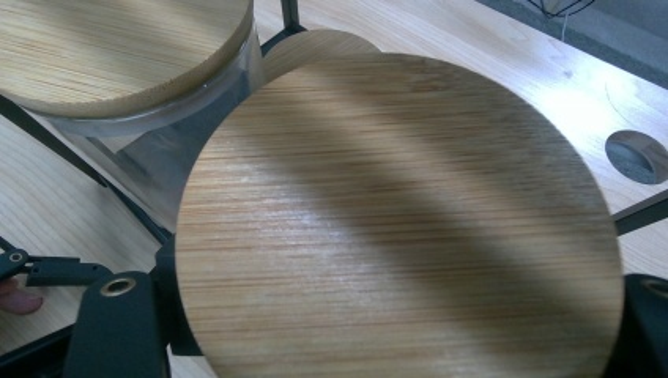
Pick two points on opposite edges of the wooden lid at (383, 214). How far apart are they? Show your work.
Real size ~ 7.9 cm
Edges: (180, 214), (607, 214)
Apparent size = 607 - 180 = 427 px
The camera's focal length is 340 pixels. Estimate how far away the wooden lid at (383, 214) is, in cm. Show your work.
Depth = focal length * real size / apparent size = 340 * 7.9 / 427 = 6.3 cm
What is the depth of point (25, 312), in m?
0.21
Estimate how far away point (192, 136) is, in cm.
9.4
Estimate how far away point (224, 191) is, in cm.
6.5
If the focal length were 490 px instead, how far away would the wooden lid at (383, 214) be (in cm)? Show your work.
Depth = focal length * real size / apparent size = 490 * 7.9 / 427 = 9.1 cm
